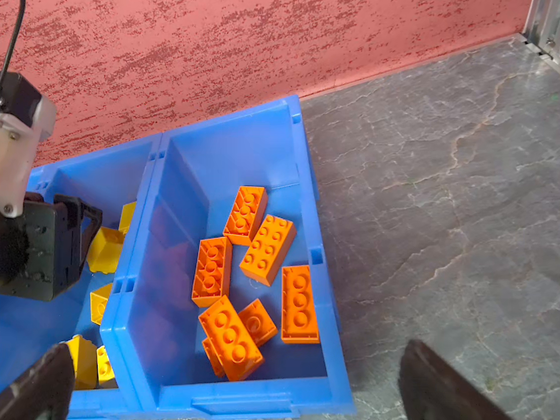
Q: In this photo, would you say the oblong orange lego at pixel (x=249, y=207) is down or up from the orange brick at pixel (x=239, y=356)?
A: up
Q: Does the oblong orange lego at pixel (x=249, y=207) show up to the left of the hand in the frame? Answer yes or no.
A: no
